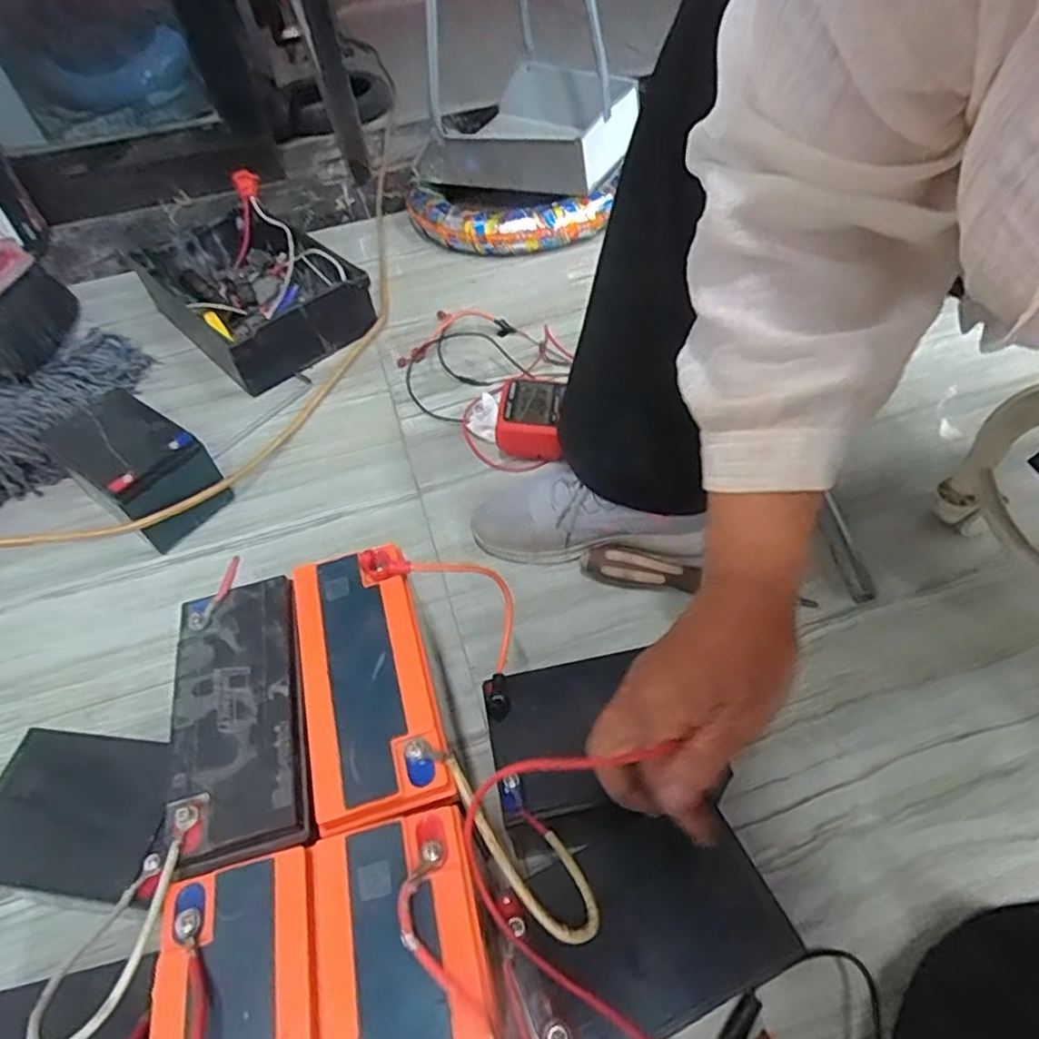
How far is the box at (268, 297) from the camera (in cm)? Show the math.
Opposite edges: (161, 246), (307, 380)
Real span ≈ 29.5 cm
Span in the image = √((307 − 161)² + (380 − 246)²) = 198 px
Focal length ≈ 660 px
Depth = focal length × real span ÷ span in the image = 660 × 29.5 ÷ 198 = 98.3 cm
